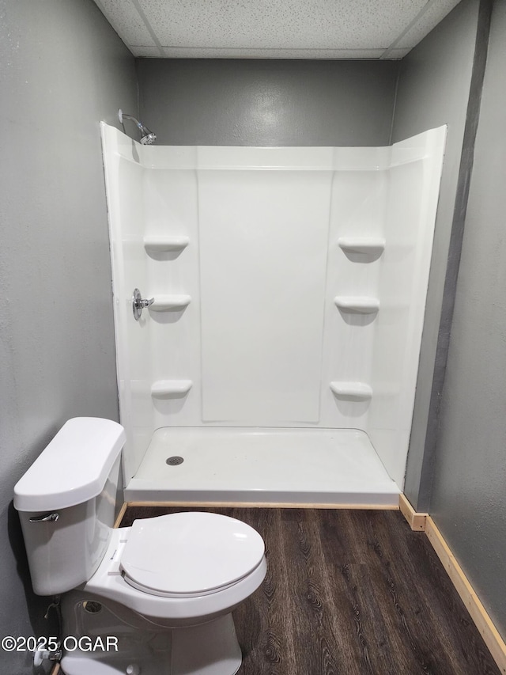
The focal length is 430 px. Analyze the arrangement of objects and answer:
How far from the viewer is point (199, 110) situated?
226 centimetres

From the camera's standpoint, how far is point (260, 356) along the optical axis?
2.62 metres

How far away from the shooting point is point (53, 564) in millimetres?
1130

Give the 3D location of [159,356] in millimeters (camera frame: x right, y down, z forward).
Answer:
(-568, 115, 2607)

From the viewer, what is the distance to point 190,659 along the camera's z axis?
131cm

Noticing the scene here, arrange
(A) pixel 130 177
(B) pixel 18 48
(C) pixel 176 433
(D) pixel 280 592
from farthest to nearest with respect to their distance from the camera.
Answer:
(C) pixel 176 433
(A) pixel 130 177
(D) pixel 280 592
(B) pixel 18 48

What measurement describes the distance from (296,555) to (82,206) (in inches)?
63.9

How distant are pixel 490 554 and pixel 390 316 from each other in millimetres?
1172

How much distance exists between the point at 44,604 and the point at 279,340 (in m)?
1.71

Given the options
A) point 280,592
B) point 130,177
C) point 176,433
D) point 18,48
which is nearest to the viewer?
point 18,48

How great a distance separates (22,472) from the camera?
3.75 ft

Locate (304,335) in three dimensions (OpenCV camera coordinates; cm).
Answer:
(31, -1, 258)

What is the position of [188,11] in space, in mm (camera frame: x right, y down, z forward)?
(-249, -1257, 1660)

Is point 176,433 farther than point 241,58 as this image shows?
Yes

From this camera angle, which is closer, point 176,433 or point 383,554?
point 383,554

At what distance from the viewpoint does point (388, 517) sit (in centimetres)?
207

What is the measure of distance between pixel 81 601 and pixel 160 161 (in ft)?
6.67

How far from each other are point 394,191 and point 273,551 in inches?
72.5

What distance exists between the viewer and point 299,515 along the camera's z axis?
2080mm

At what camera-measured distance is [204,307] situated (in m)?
2.54

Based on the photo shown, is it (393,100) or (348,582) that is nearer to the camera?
(348,582)

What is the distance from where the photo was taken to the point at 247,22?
1747mm

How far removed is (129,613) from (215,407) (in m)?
1.46
